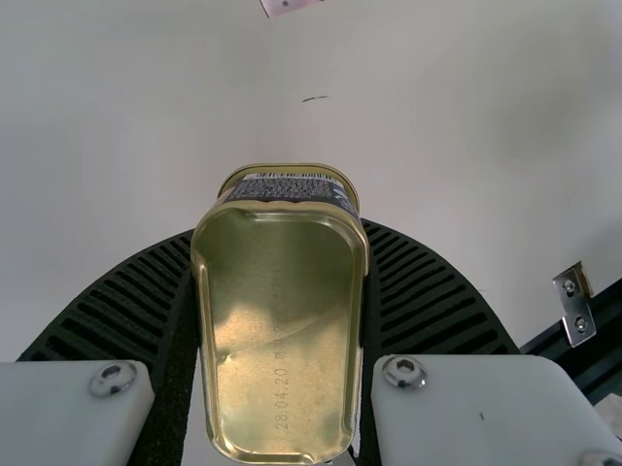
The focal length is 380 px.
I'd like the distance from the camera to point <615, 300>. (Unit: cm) 38.3 centimeters
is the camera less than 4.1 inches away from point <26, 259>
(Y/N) N
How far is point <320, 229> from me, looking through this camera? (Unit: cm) 9.8 centimeters
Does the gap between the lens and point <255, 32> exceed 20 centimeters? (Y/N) Y
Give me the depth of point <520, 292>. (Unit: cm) 35.2 centimeters
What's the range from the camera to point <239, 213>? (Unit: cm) 9.8 centimeters
